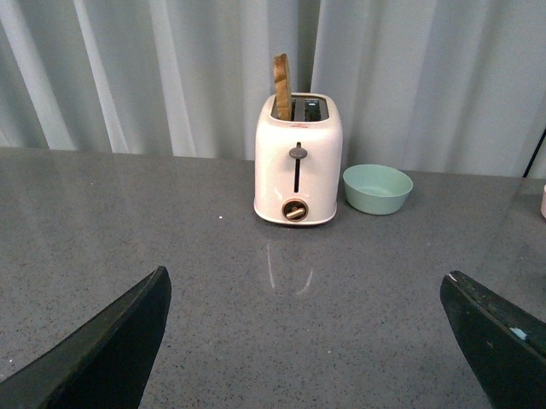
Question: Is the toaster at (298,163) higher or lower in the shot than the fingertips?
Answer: In the shot, the toaster at (298,163) appears higher than the fingertips.

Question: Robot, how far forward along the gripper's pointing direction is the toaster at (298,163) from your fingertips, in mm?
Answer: Counting only the direction the gripper points, the toaster at (298,163) is ahead of the jaw tips by 361 millimetres.

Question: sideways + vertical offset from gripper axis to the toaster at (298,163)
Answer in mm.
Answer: Aligning the claw with the toaster at (298,163) in the end effector's frame takes 27 millimetres to the right and 110 millimetres down.

